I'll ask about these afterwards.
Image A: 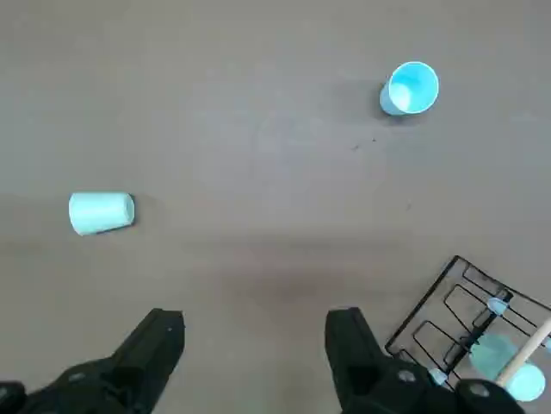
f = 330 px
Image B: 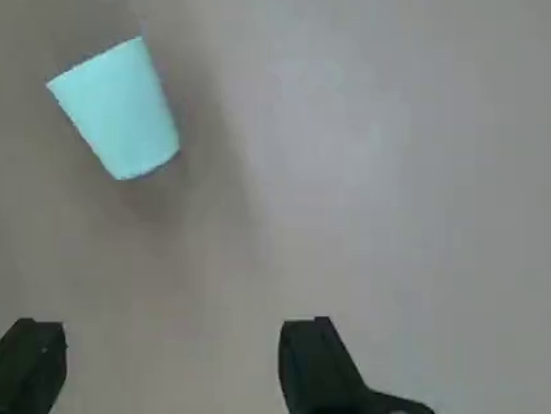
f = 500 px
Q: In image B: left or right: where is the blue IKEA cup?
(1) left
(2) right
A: 1
